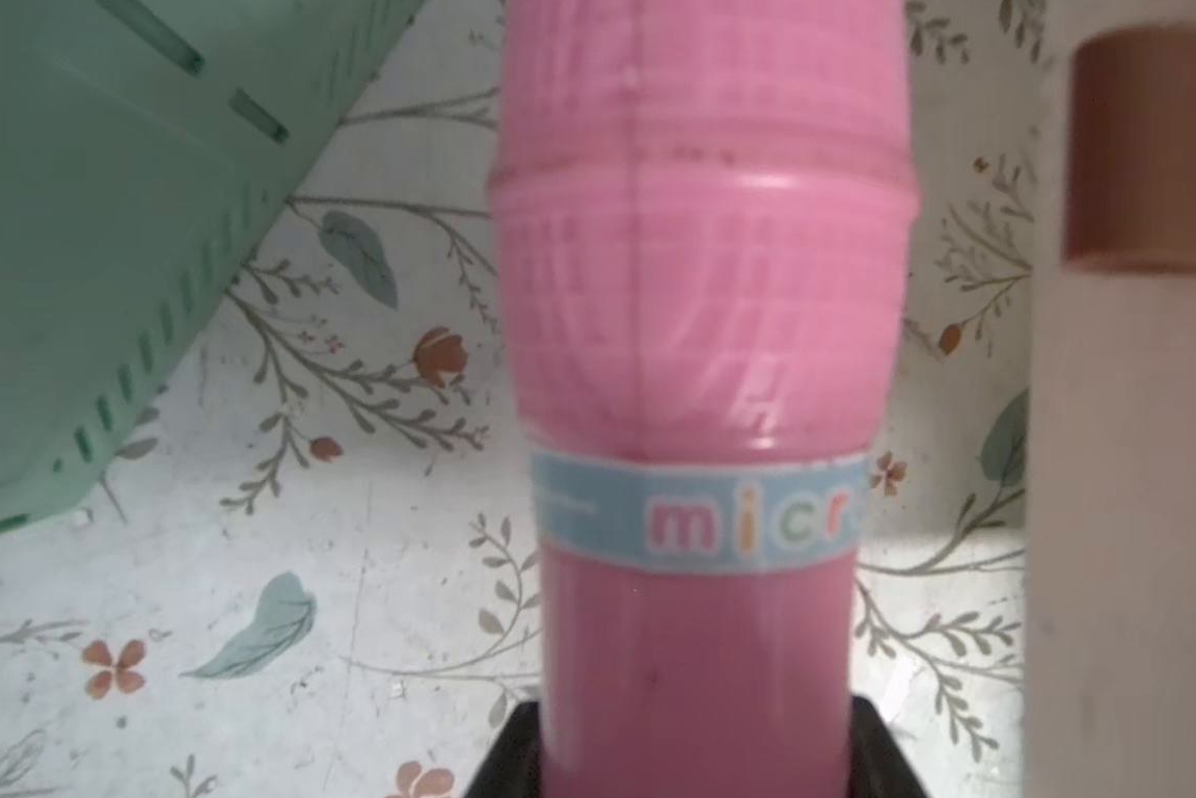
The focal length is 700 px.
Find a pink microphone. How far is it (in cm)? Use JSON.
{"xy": [701, 185], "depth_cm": 5.7}
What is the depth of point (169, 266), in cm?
12.4
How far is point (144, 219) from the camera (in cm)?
10.9
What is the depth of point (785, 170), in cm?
5.8
